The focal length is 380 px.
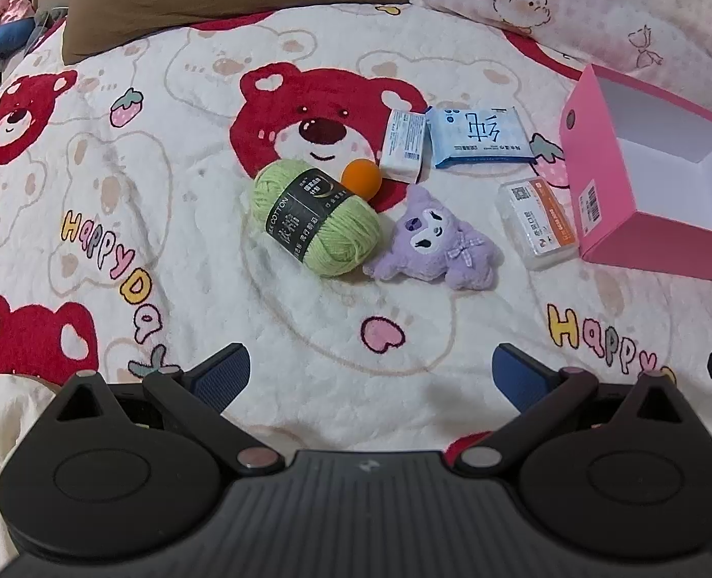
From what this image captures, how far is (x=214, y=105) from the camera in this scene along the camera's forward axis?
1.381ft

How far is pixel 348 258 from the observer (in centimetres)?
30.9

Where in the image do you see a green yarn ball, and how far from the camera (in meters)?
(313, 215), 0.294 meters

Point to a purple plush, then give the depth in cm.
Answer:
(437,245), 32.3 cm

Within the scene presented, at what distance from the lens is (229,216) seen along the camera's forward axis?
360 millimetres

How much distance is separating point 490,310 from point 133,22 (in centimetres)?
68.6

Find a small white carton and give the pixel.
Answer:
[402,144]

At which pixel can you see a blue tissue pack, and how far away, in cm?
(480, 137), 38.7 cm

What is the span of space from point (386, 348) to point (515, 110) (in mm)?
328

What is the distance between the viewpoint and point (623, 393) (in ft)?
0.27

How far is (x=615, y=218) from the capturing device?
0.28 metres

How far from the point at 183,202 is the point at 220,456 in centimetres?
36.6

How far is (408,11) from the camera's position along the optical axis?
471 millimetres

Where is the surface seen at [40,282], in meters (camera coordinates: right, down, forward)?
(-0.368, 0.002, 0.332)

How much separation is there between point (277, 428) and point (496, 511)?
0.27m

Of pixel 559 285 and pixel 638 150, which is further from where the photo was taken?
pixel 638 150

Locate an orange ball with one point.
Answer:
[361,178]

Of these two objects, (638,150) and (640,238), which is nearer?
(640,238)

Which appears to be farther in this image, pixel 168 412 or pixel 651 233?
pixel 651 233

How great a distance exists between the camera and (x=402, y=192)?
384 millimetres

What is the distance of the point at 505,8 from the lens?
428mm

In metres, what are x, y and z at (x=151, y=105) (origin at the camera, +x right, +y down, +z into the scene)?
(-0.283, -0.244, 0.423)
